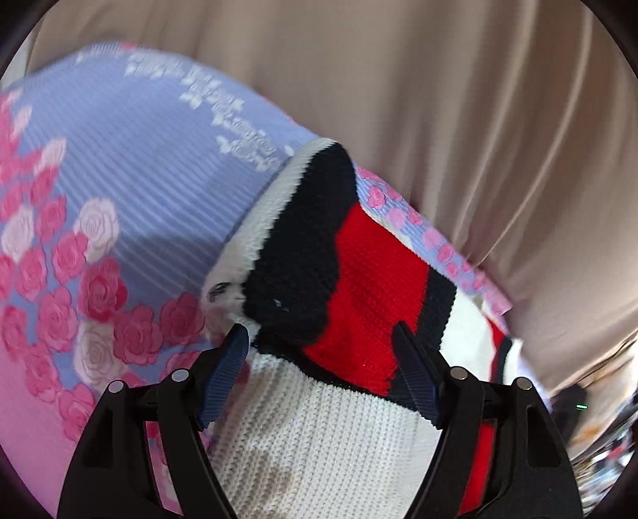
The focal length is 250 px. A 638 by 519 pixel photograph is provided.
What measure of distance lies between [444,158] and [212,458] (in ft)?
1.30

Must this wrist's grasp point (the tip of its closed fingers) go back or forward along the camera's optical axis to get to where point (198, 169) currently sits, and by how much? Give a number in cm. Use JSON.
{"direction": "forward", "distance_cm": 2.3}

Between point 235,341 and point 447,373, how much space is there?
83 mm

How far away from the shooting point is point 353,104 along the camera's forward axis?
272mm

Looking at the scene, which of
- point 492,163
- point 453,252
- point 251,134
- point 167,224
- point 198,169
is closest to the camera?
point 167,224

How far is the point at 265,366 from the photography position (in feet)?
0.47

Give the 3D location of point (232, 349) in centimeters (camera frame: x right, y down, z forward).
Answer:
(-3.4, 3.6, 8.9)

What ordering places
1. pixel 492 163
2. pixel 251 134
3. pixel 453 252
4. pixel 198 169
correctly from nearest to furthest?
pixel 198 169
pixel 251 134
pixel 492 163
pixel 453 252

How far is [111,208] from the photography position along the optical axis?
0.11 meters

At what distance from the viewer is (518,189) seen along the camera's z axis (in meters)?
0.25

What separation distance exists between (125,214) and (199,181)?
0.06 meters

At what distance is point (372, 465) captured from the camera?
0.14 m

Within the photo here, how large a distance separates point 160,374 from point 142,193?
11.4 centimetres

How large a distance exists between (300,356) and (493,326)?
33.5cm

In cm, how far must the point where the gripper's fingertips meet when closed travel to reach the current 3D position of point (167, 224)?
11.1

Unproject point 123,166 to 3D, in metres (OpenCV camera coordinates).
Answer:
(-0.138, -0.066, 0.123)

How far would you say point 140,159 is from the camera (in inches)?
5.14

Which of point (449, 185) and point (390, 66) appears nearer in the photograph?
point (390, 66)

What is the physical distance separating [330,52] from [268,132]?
0.468 ft

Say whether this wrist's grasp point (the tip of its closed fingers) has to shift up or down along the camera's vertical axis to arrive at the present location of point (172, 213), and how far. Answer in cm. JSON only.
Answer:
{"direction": "up", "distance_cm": 6.5}

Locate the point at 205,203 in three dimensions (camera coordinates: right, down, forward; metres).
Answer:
(-0.076, -0.038, 0.151)

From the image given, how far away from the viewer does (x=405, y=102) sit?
0.821 feet

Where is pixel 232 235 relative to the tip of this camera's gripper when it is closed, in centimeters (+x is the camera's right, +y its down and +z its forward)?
(-5.7, -5.1, 2.4)

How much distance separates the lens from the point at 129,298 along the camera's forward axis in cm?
10.9

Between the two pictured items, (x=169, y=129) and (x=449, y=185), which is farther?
(x=449, y=185)

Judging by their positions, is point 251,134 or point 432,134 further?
point 432,134

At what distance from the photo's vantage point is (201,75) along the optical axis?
172 mm
